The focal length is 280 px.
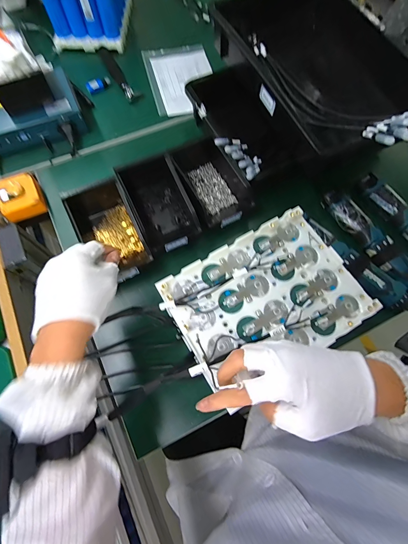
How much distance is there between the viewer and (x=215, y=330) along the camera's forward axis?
353mm

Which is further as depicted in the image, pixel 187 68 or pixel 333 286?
pixel 187 68

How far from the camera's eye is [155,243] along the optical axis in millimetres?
544

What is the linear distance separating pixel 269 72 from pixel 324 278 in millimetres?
479

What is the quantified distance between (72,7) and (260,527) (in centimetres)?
105.5

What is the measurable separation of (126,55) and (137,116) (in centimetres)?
21.8

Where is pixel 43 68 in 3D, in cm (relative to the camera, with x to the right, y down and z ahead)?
(-38.9, -49.5, 68.4)

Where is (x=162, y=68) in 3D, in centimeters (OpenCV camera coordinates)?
(-10.5, -52.0, 72.0)

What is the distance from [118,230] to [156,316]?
0.834 ft

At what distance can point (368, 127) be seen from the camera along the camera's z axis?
457 millimetres

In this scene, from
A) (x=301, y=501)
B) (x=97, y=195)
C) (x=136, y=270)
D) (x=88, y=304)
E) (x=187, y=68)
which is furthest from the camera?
(x=187, y=68)

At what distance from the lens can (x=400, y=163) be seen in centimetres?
62.8

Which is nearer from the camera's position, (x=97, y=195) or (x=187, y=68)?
(x=97, y=195)

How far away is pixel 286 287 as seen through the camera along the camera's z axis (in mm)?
374

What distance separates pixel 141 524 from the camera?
24.86 inches

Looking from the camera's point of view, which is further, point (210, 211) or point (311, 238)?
point (210, 211)

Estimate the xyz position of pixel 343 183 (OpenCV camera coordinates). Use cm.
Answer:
(30.8, -19.5, 62.3)

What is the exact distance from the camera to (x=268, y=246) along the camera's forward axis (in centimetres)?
38.9

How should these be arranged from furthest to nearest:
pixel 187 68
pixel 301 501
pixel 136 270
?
1. pixel 187 68
2. pixel 136 270
3. pixel 301 501

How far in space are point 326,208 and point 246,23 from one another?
50.1 centimetres

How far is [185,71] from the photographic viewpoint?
72.1 cm

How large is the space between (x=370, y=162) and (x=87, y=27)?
763mm

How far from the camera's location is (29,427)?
221mm
